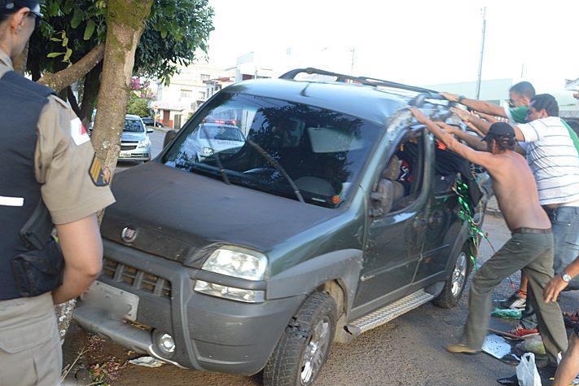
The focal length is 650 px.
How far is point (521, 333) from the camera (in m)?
6.047
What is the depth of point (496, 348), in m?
5.777
